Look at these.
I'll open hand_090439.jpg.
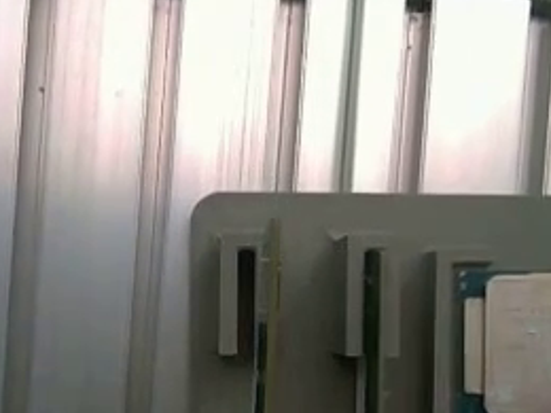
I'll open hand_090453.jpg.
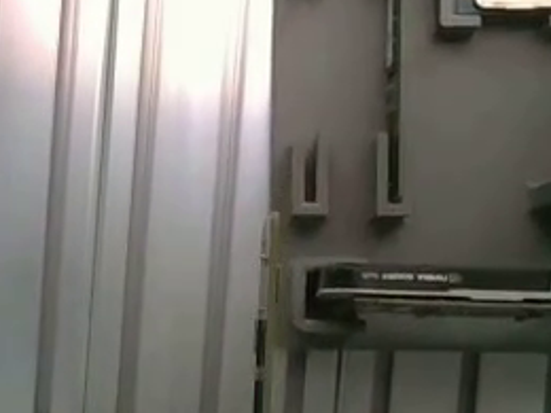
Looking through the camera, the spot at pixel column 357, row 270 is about 0.317 m away.
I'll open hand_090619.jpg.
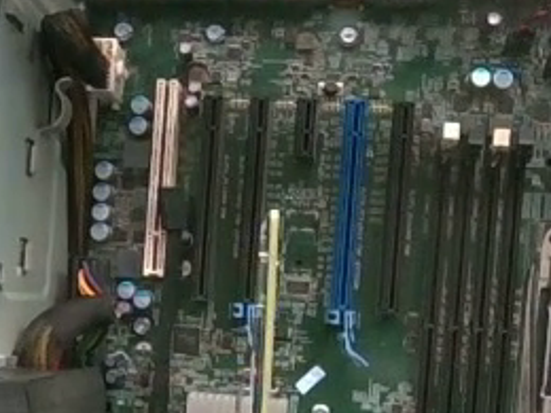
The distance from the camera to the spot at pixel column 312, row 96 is 0.381 m.
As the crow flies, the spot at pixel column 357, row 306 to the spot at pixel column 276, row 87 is 0.103 m.
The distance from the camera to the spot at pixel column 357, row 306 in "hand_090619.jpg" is 0.368 m.
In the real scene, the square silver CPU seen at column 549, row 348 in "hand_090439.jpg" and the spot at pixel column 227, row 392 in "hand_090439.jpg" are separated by 0.097 m, point to point.
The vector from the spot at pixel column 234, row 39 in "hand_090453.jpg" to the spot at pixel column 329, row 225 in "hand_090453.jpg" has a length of 0.098 m.
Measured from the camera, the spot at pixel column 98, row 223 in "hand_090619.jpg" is 0.372 m away.
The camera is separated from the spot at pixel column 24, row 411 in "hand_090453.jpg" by 0.377 m.
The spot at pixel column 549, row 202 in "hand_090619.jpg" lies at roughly 0.370 m from the camera.
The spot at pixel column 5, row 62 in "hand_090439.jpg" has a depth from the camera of 0.270 m.
